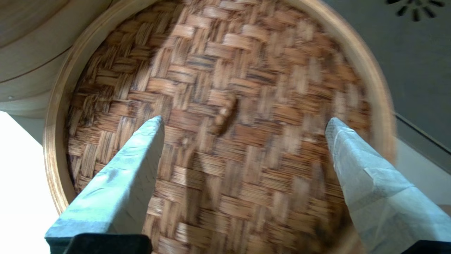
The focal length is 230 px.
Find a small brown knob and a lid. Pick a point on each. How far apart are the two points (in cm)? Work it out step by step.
Small brown knob: pixel (224, 116), depth ≈ 16.8 cm
Lid: pixel (226, 63), depth ≈ 17.9 cm
Offset across the image ≈ 4.2 cm
Depth offset = 17.9 - 16.8 = 1.1 cm
Distance = √(offset across the image² + depth offset²) = √(4.2² + 1.1²) = 4.3 cm
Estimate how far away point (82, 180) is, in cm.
16.8
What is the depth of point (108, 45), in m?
0.189
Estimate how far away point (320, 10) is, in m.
0.195
